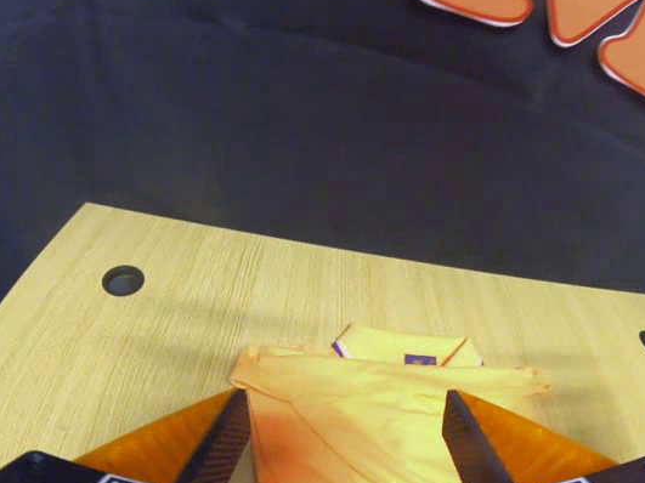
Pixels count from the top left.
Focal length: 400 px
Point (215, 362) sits 0.385 m from the camera.
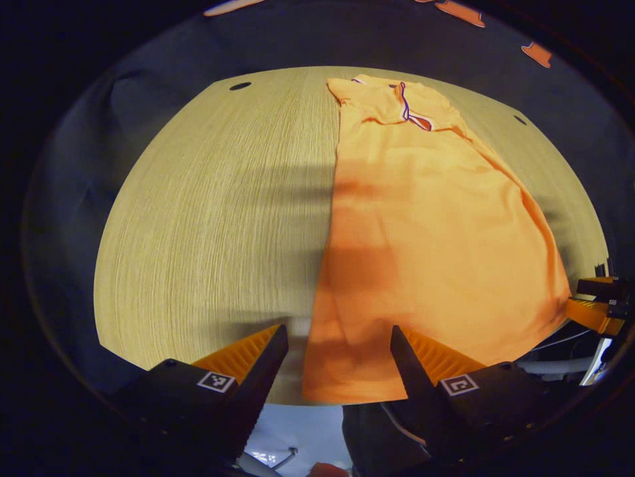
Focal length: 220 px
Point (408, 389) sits 0.081 m from the camera.
